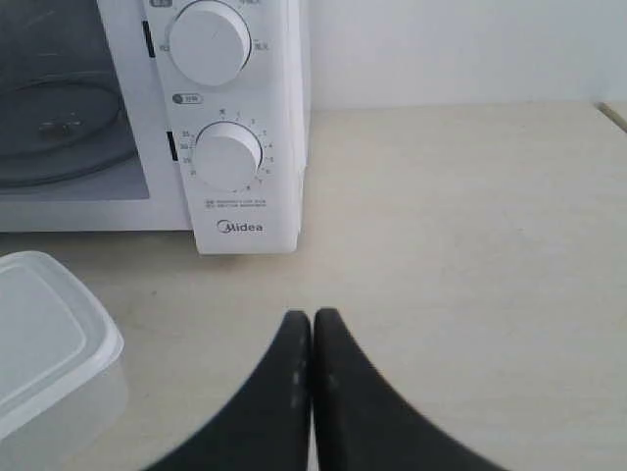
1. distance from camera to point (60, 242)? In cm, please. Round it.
Approx. 45 centimeters
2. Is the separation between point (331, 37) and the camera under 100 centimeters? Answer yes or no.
Yes
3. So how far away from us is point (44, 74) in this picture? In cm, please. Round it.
Approx. 64 centimeters
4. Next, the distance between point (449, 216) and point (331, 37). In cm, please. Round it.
Approx. 30 centimeters
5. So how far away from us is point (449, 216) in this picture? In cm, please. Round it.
Approx. 47 centimeters
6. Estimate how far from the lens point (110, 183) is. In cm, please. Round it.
Approx. 43 centimeters
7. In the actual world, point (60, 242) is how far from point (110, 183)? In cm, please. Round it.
Approx. 8 centimeters
